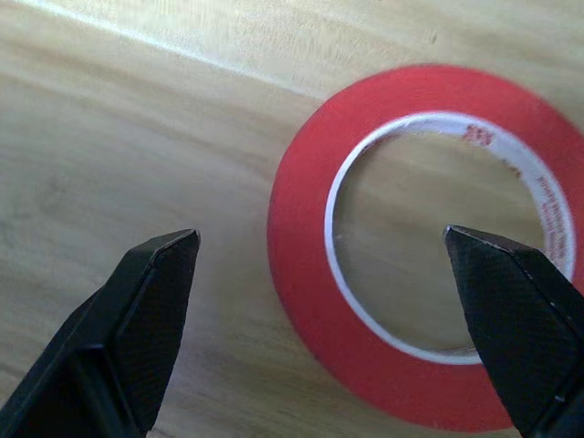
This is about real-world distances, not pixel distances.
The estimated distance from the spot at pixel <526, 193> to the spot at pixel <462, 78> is 1.9 in.
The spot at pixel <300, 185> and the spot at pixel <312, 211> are 0.4 in apart.
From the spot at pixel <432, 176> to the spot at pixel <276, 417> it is 3.7 in.
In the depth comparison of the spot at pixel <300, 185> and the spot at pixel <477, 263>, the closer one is the spot at pixel <477, 263>.
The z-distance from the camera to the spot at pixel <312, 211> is 4.7 in.
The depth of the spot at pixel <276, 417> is 4.2 in.
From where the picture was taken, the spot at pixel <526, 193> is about 5.1 in away.
